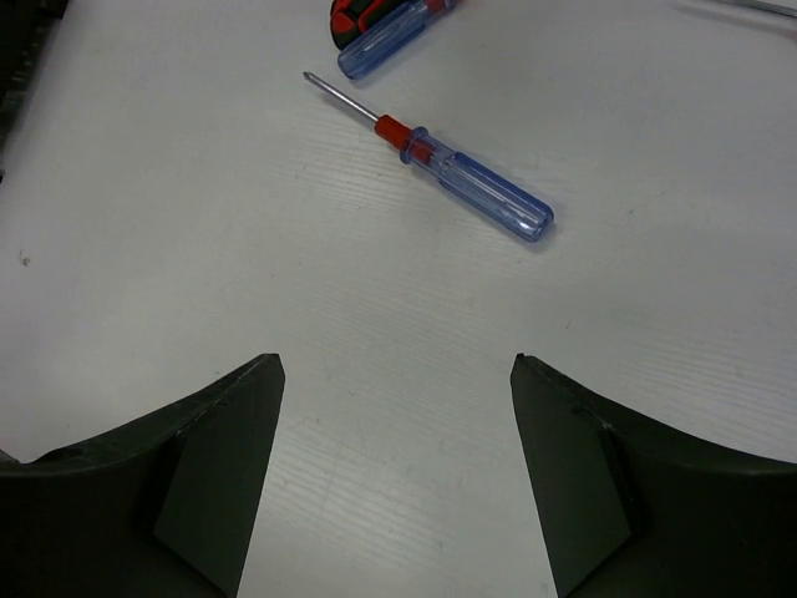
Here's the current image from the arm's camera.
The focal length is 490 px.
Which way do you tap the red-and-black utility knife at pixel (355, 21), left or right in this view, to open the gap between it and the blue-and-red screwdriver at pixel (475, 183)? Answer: left
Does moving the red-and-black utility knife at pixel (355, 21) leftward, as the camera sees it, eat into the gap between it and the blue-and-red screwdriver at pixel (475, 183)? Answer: no
